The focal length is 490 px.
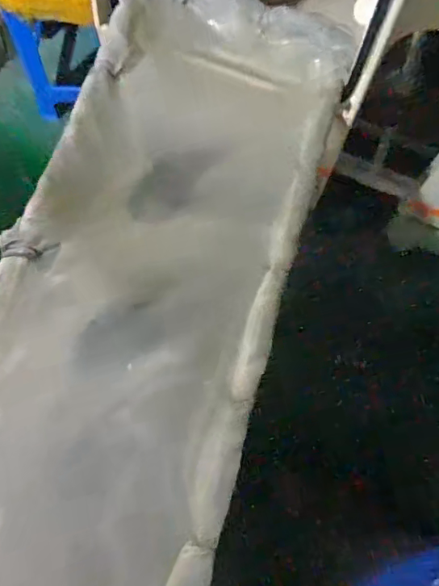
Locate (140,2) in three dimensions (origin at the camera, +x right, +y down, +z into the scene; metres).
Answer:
(-0.117, -0.415, 0.701)

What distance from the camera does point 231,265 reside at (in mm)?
655

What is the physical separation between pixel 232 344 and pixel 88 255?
8.33 inches

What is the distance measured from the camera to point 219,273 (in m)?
0.650

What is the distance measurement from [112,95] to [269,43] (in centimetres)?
25.7

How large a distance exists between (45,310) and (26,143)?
4.363 feet

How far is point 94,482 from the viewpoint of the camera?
0.540m

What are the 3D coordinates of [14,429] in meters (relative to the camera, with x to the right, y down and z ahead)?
(-0.231, 0.152, 0.536)

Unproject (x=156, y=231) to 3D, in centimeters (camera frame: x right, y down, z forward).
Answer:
(-8.8, -8.4, 66.2)

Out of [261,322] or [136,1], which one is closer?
[261,322]

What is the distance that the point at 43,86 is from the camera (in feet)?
4.535

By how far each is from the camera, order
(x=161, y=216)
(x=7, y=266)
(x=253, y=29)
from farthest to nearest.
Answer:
(x=253, y=29)
(x=161, y=216)
(x=7, y=266)

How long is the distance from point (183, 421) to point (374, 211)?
1.246ft

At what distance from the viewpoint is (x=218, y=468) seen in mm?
525

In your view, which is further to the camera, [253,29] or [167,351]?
[253,29]

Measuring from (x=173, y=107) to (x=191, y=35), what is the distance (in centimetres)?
11.6

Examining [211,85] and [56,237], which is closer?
[56,237]

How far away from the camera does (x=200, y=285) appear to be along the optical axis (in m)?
0.640

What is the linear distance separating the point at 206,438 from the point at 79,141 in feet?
1.321

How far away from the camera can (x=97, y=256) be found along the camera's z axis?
61.3cm

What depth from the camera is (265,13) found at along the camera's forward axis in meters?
0.732

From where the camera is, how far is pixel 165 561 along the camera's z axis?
1.651ft

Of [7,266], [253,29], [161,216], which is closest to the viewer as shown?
[7,266]
